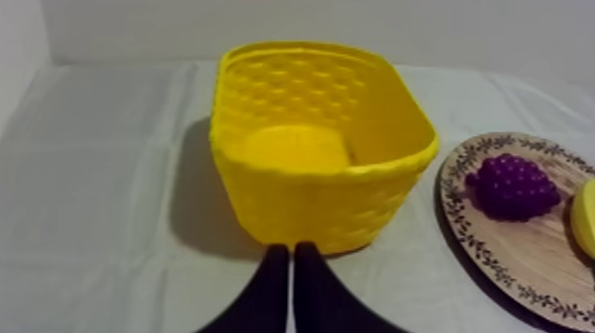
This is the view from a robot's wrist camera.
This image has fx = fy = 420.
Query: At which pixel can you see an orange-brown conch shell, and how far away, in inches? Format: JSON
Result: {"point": null, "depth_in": null}
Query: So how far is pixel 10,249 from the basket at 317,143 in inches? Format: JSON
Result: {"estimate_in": 15}
